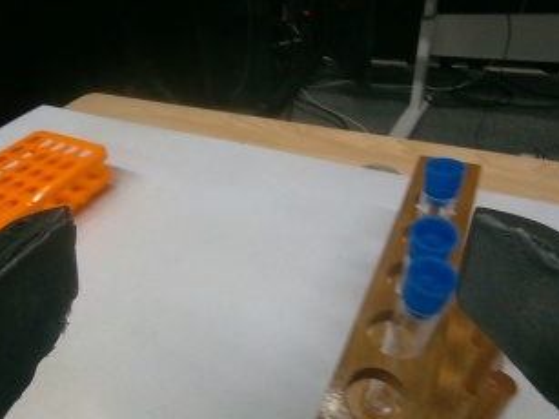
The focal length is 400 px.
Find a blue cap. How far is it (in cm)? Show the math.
Position in the image: (430, 279)
Edge pixels: (419, 318), (437, 260)
Span in the image = sqrt((437 - 419)**2 + (318 - 260)**2) = 61 px
True span ~ 2.1 cm
Distance from the camera = focal length * true span / span in the image = 400 * 2.1 / 61 = 13.8 cm
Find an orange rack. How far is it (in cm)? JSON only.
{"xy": [50, 172], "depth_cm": 38.8}
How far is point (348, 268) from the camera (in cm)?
29.8
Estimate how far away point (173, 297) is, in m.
0.303
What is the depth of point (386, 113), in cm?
170.2
